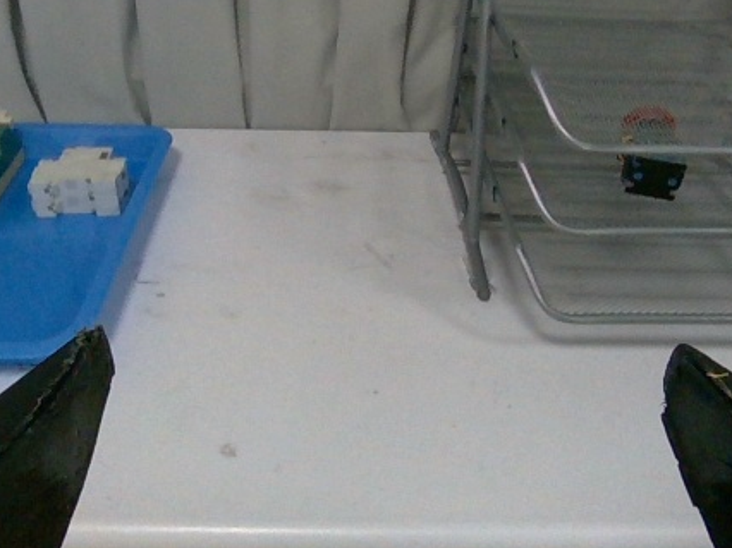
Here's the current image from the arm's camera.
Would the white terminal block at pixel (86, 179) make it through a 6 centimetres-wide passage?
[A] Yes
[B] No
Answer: B
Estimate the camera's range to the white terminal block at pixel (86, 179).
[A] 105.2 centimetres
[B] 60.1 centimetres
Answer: B
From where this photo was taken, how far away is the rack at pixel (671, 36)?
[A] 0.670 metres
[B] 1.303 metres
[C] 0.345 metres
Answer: A
